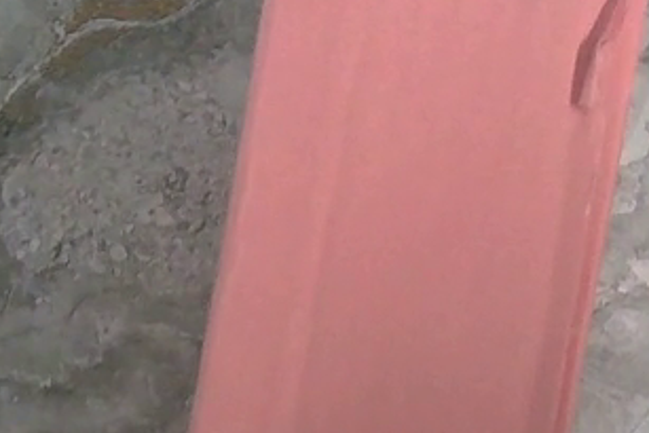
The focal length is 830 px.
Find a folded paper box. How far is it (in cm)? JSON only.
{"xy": [406, 277], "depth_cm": 9.5}
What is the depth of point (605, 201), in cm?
9.6
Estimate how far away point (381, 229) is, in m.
0.094
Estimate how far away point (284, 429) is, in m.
0.095
